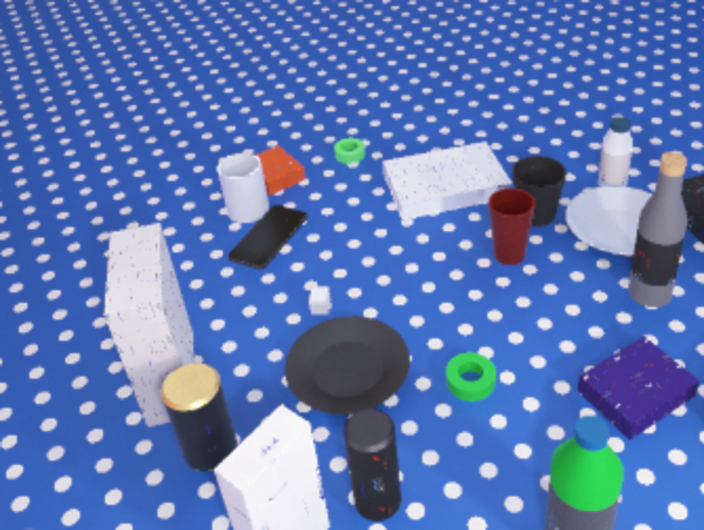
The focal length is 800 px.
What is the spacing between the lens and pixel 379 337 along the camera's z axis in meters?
1.099

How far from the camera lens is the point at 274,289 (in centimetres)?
120.4

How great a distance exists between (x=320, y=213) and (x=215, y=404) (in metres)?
0.480

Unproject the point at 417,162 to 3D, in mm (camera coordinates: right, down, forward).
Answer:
(112, -175, 1355)

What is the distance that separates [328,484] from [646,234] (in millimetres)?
510

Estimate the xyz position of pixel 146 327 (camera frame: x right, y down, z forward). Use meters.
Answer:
(-0.234, 0.068, 0.929)

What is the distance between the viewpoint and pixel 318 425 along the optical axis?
3.337ft

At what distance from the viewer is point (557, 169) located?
1.232 m

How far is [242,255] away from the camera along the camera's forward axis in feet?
4.113

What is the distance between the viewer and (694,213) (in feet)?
3.884

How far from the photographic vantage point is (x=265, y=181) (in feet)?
4.467

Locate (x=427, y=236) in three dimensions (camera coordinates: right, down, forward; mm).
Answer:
(120, -46, 1259)

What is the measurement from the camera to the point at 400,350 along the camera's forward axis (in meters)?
1.075

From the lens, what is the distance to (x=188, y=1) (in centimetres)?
203.3
